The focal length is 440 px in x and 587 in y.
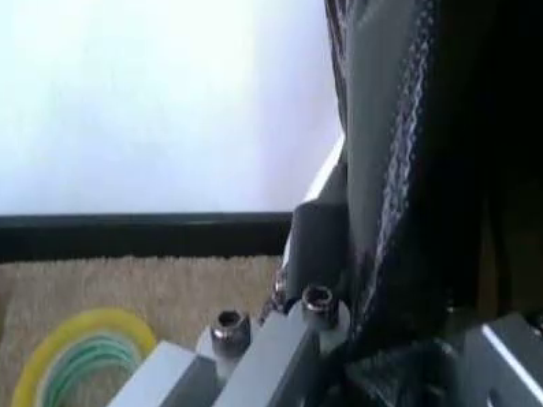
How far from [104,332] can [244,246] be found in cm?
15.9

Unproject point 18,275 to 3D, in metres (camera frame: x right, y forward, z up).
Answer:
(-0.269, 0.505, -0.057)

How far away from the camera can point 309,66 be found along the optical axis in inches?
15.46

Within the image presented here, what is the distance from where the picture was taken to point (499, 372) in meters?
0.072

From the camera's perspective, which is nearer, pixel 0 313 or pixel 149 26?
pixel 149 26

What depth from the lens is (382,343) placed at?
91mm

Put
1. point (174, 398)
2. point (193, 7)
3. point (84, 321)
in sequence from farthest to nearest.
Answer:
point (84, 321) > point (193, 7) > point (174, 398)

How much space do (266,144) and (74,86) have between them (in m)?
0.171

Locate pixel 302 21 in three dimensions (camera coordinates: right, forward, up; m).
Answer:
(0.027, 0.367, 0.115)

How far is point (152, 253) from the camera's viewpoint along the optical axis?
0.515 m

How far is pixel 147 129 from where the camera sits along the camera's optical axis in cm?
42.3

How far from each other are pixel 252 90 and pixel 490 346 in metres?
0.348

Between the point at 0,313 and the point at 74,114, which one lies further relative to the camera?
the point at 0,313

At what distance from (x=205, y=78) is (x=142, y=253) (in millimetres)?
193

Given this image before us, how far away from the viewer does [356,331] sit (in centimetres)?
9.1

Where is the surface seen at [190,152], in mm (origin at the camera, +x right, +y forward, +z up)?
(-77, 444, 38)

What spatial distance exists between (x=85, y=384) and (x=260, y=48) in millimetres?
290

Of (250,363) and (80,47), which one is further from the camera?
(80,47)

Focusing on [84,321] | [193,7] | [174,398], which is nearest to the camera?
[174,398]

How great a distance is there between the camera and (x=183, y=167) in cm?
45.4

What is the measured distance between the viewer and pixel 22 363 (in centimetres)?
45.8

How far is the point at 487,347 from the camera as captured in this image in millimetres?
75

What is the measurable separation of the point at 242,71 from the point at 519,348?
345 mm
